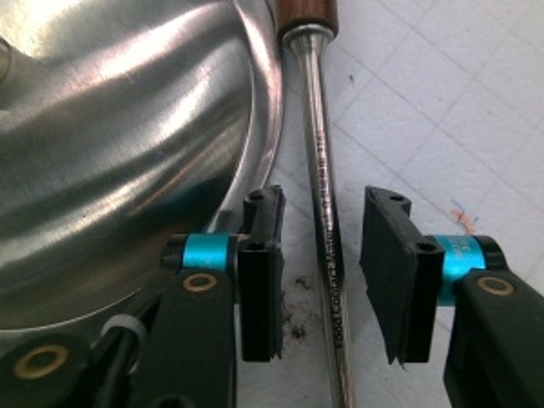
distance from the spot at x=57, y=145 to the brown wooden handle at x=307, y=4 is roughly 0.08 m
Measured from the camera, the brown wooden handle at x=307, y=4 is 0.10 m away.
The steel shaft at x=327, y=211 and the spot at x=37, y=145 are 0.08 m apart.
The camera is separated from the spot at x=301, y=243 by 0.11 m.
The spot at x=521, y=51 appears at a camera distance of 0.12 m.
